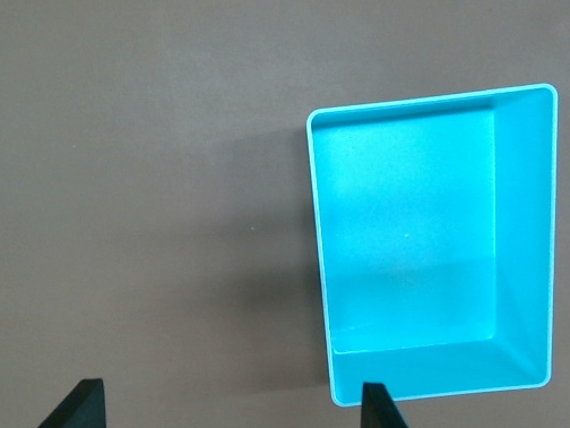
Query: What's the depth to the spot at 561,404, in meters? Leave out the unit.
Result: 0.595
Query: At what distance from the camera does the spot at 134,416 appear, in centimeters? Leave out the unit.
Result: 58.2
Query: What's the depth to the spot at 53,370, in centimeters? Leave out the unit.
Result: 56.8
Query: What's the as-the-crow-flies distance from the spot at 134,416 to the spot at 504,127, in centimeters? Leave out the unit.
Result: 59.7
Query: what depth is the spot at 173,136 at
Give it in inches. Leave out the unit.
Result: 20.6
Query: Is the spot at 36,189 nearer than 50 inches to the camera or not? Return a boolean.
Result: true
